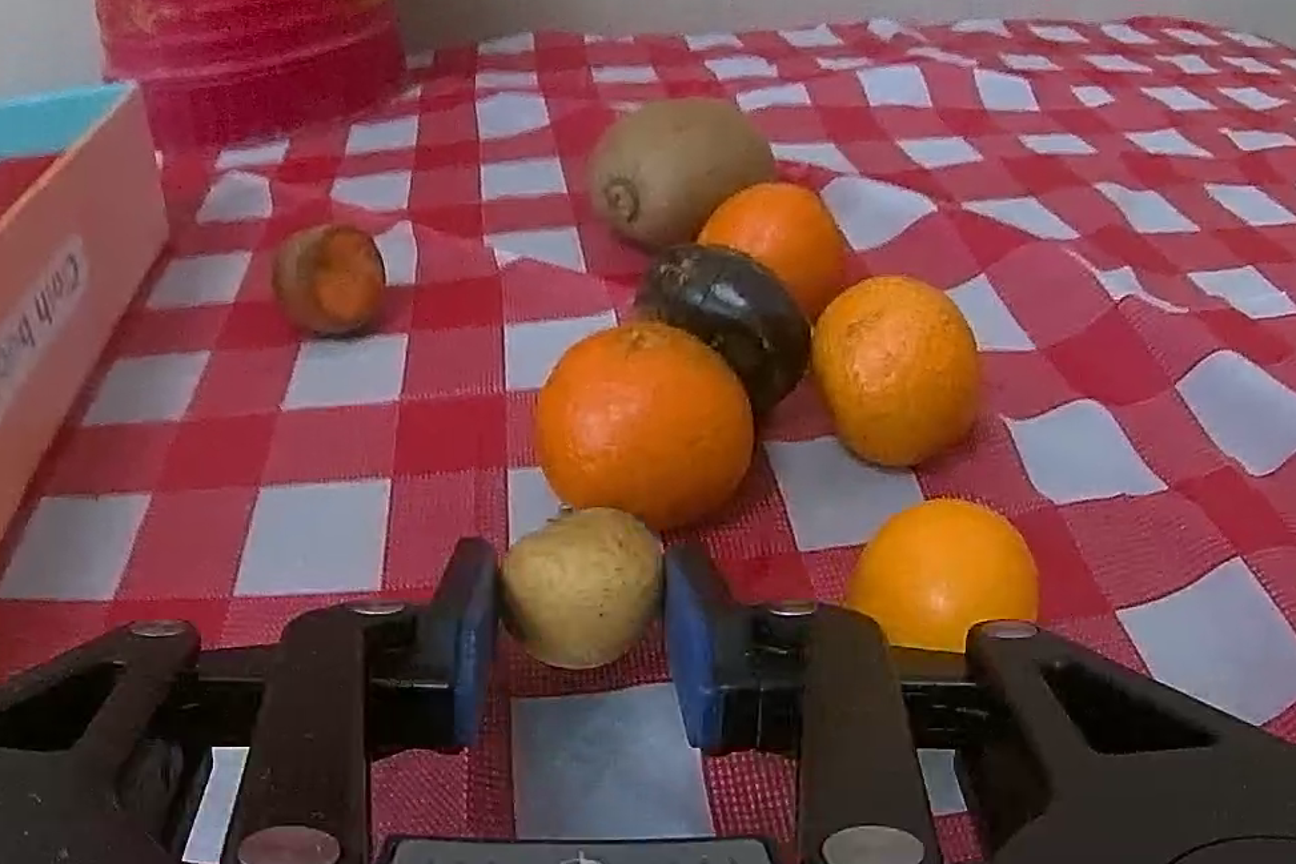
From what you can see, is the small brown fruit located at (333, 278) too wide to fit between fingers opened to 0.01 metres?
A) Yes B) No
A) Yes
Horizontally, relative to the small brown fruit located at (333, 278), is the kiwi left or right in the picture?
A) left B) right
B) right
